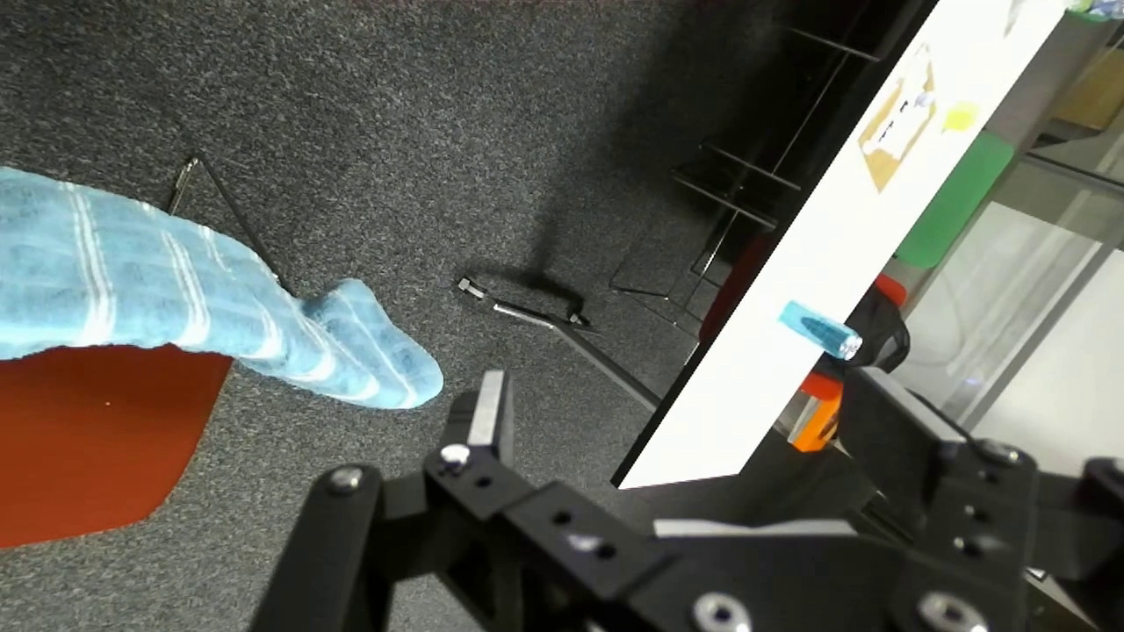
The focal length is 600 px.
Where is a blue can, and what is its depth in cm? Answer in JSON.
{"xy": [812, 327], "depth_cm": 125.3}
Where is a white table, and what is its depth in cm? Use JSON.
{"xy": [720, 412], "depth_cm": 140.4}
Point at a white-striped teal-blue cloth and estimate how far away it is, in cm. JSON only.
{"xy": [219, 290], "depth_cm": 47.3}
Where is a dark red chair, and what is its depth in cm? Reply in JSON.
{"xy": [97, 448], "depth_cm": 75.3}
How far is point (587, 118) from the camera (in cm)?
165.1
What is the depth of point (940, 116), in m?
1.327
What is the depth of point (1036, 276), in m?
2.802
